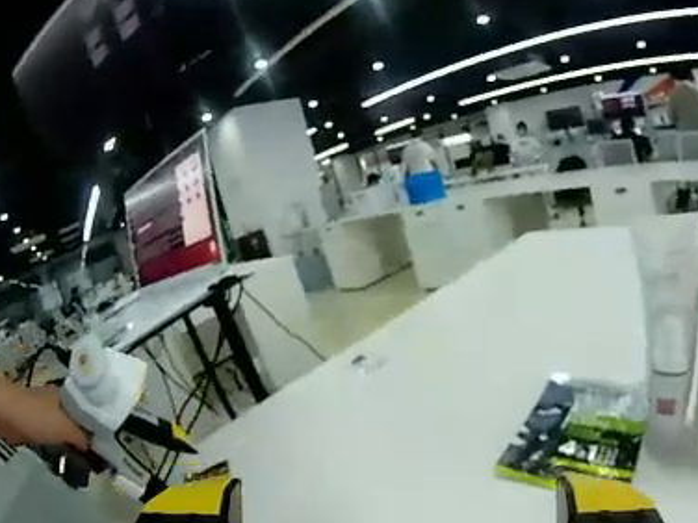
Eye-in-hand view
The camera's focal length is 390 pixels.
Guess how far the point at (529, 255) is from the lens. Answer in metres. It's 0.89 m away.
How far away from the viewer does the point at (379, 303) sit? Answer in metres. The depth is 3.43 m.
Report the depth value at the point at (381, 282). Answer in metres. The point at (381, 282) sits about 4.07 m away.
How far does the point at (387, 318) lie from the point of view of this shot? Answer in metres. Depth: 3.00 m.
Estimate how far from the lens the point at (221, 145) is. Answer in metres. Somewhere near 4.78 m.
